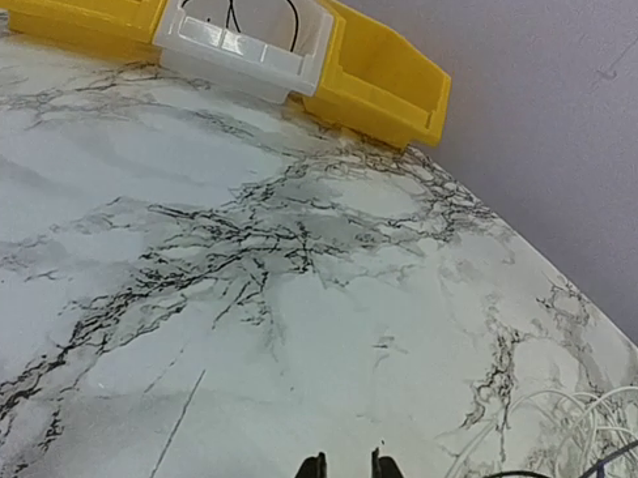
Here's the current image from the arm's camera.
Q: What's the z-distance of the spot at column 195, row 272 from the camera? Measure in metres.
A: It's about 0.165 metres away.
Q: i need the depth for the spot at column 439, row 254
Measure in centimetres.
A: That's 27.0 centimetres.
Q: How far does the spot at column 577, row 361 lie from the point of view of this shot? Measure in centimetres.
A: Estimated at 25.3 centimetres.
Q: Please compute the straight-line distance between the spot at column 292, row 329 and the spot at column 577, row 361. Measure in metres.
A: Straight line: 0.207 metres.
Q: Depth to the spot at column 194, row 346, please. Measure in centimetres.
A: Its depth is about 14.0 centimetres.
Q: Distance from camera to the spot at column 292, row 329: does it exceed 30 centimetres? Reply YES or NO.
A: NO.
